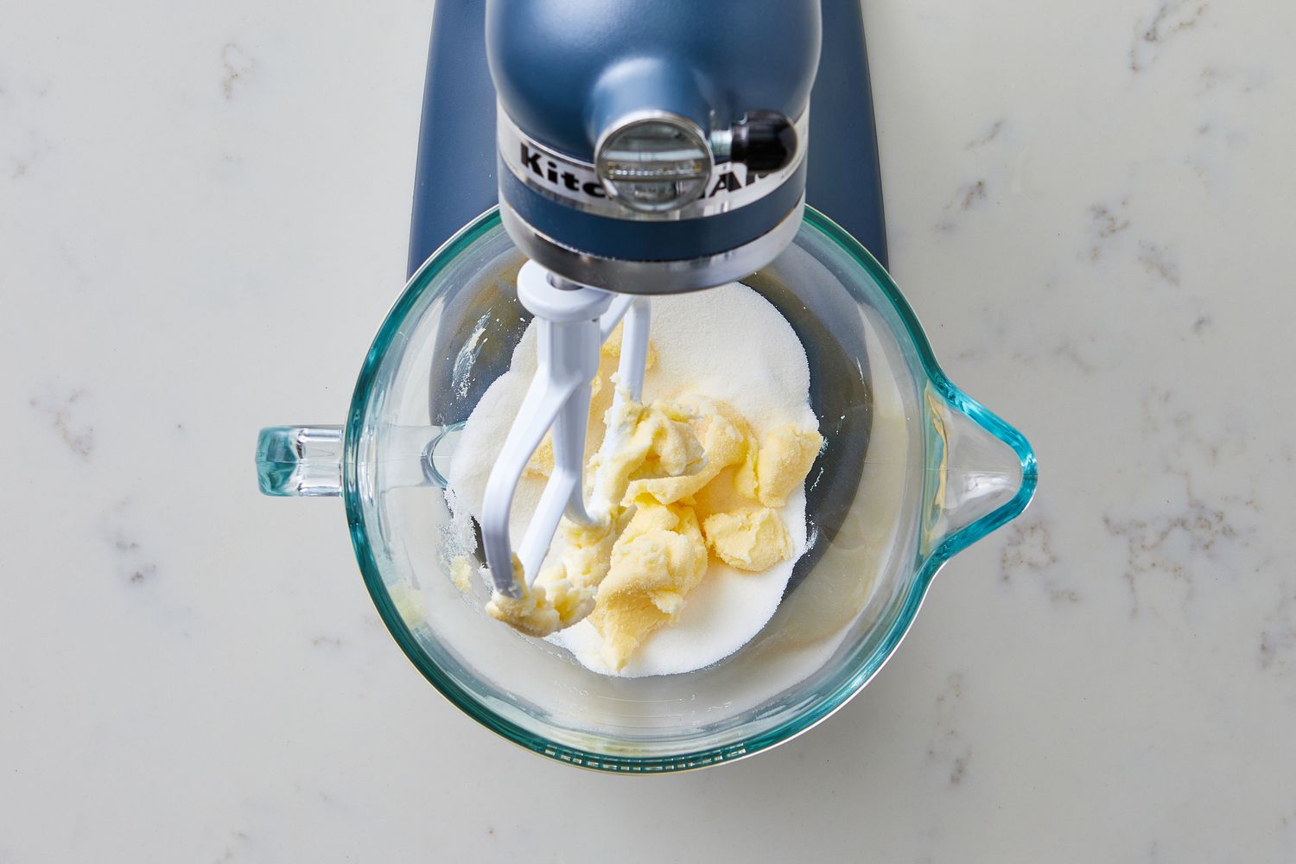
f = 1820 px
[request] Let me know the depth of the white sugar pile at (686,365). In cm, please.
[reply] Approximately 75.4 cm.
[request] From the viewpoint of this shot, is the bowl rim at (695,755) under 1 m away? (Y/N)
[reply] Y
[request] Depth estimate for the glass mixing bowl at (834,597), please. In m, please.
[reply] Roughly 0.750 m from the viewpoint.
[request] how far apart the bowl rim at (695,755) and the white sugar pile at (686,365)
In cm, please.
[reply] About 15.9 cm.
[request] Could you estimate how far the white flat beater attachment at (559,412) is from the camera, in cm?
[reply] Approximately 60.6 cm.
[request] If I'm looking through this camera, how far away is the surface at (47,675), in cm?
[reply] Approximately 89.0 cm.
